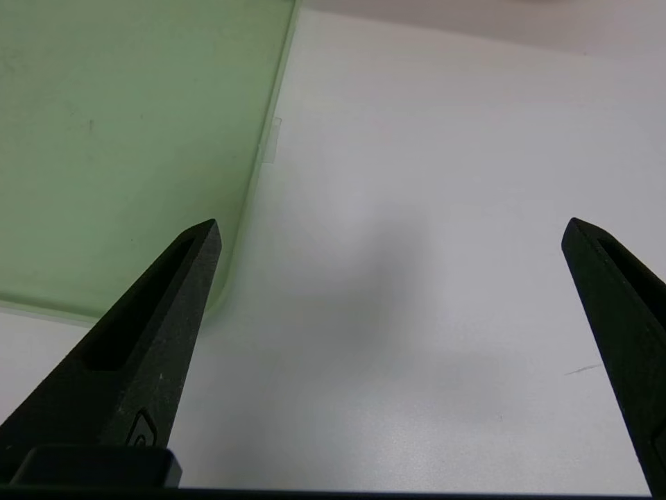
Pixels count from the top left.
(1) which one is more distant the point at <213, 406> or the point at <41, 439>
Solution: the point at <213, 406>
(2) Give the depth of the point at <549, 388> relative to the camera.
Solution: roughly 9.4 inches
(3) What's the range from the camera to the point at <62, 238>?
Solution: roughly 10.2 inches
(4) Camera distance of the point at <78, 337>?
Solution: roughly 9.6 inches
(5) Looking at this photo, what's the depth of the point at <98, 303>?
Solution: roughly 9.8 inches
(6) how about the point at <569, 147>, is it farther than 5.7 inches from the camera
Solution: yes
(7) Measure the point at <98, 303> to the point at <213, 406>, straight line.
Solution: roughly 3.3 inches
